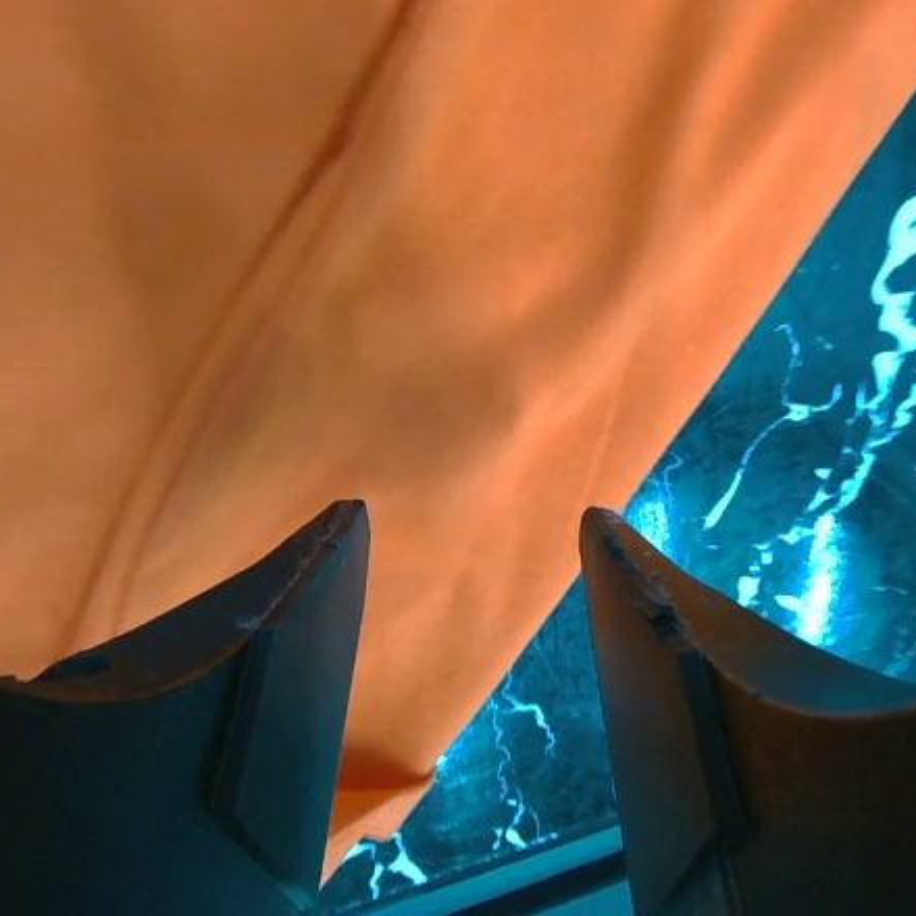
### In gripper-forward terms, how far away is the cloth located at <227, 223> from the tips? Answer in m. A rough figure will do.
Approximately 0.04 m.

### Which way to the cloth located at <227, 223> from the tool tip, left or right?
Left.

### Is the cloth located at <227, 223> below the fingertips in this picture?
No.

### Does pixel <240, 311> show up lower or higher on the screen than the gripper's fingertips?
Higher.

